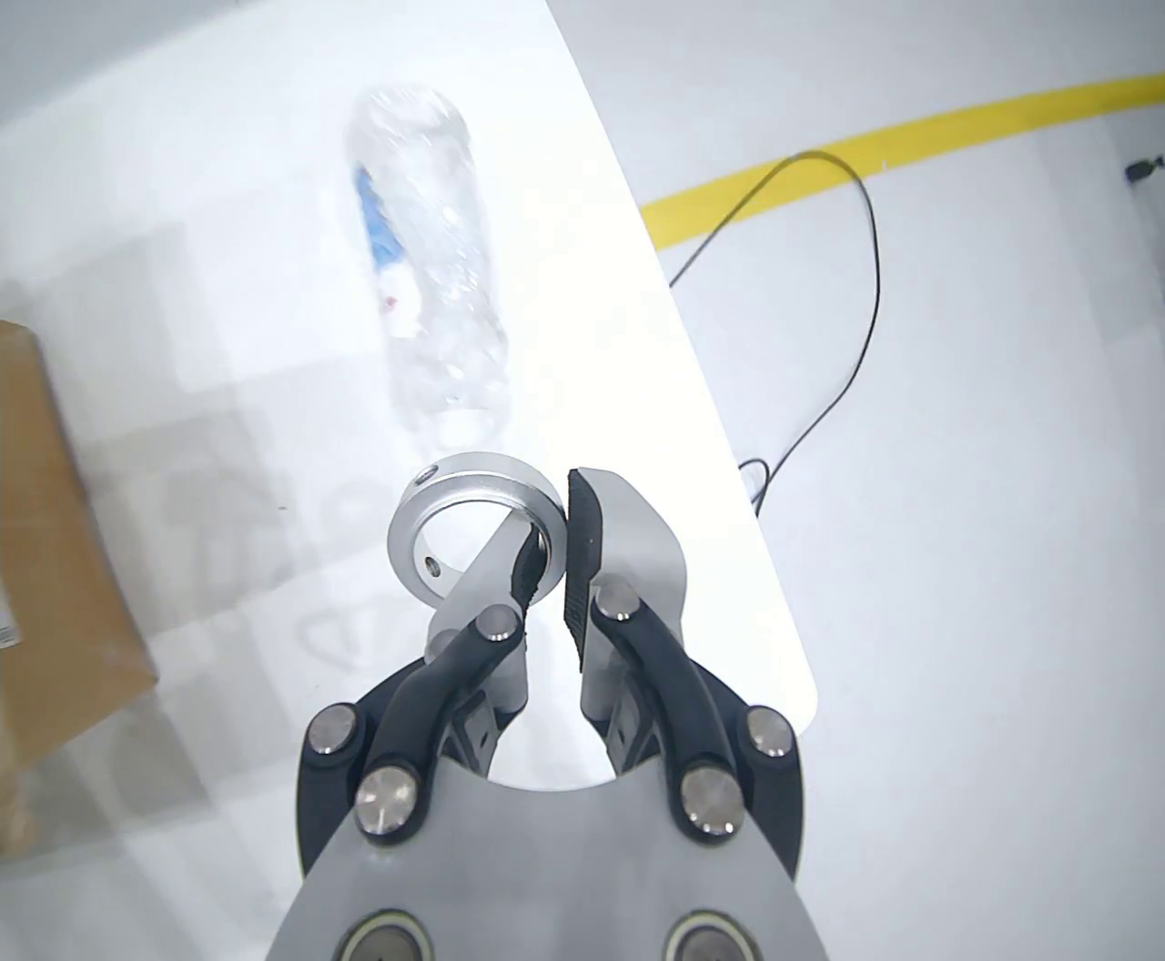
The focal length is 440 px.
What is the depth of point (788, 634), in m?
0.304
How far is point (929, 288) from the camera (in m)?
0.999
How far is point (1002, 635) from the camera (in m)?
1.034
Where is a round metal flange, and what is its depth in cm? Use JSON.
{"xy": [483, 475], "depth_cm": 11.6}
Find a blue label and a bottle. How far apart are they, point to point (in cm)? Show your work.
Blue label: pixel (386, 248), depth ≈ 21.8 cm
Bottle: pixel (414, 175), depth ≈ 19.8 cm
Gap across the image ≈ 3.3 cm
Depth gap = 21.8 - 19.8 = 2.0 cm
Distance = sqrt(gap across the image^2 + depth gap^2) = sqrt(3.3^2 + 2.0^2) = 3.9 cm
